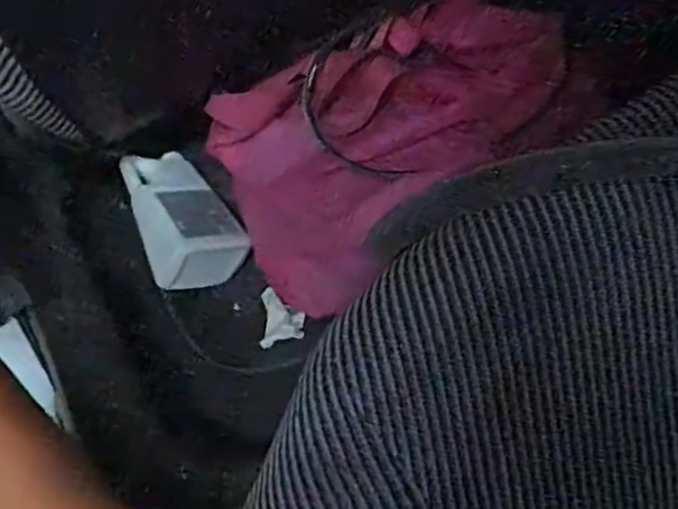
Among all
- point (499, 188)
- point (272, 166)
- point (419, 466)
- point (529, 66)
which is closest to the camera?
point (419, 466)

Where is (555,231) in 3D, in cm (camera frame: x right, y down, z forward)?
(10.8, -1.1, 33.1)

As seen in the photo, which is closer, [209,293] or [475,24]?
[475,24]

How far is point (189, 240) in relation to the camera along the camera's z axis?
61.8 centimetres

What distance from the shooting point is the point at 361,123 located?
1.982ft

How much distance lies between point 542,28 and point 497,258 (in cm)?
32.2

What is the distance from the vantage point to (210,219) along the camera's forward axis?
64.6 cm

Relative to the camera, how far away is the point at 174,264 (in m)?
0.607

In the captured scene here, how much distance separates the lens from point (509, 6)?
585mm

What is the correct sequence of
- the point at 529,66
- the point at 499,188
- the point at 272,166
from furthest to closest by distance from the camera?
the point at 272,166 > the point at 529,66 > the point at 499,188

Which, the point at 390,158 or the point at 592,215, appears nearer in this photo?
the point at 592,215

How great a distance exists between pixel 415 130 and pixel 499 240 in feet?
0.922

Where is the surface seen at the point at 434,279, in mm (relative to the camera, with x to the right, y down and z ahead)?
(48, 13, 334)

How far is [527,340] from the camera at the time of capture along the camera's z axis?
1.038 feet

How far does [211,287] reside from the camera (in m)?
0.666

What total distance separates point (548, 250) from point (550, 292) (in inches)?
0.84

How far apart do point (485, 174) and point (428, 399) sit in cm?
13.3

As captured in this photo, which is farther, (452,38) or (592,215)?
(452,38)

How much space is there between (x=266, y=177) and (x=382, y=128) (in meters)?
0.120

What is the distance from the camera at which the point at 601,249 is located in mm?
327

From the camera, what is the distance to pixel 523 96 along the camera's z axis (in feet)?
1.865

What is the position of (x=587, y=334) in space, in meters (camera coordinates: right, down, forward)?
(0.122, 0.039, 0.324)

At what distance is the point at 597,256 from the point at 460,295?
7.1 centimetres
